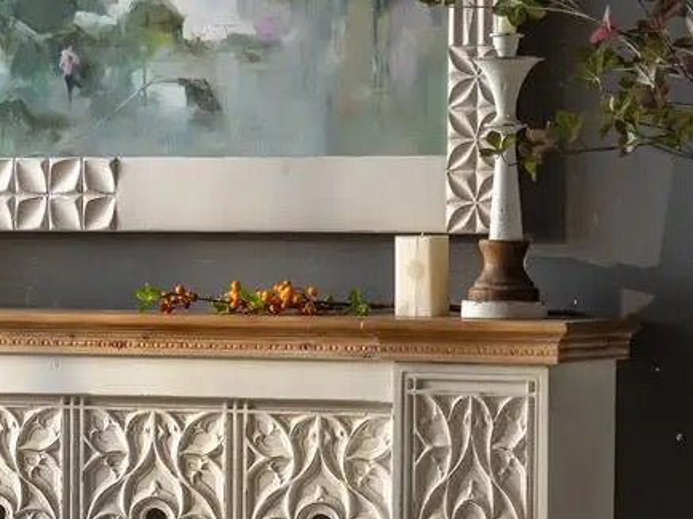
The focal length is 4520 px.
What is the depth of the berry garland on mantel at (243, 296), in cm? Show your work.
Endpoints: (138, 306), (383, 306)
True size ≈ 38.9 cm
Apparent size = 383 − 138 = 245 px
Distance from the camera = focal length × true size ÷ apparent size = 4520 × 38.9 ÷ 245 = 717.7 cm
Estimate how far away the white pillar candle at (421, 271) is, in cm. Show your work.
Endpoints: (421, 235), (421, 318)
True size ≈ 12.9 cm
Apparent size = 318 − 235 = 83 px
Distance from the camera = focal length × true size ÷ apparent size = 4520 × 12.9 ÷ 83 = 702.5 cm
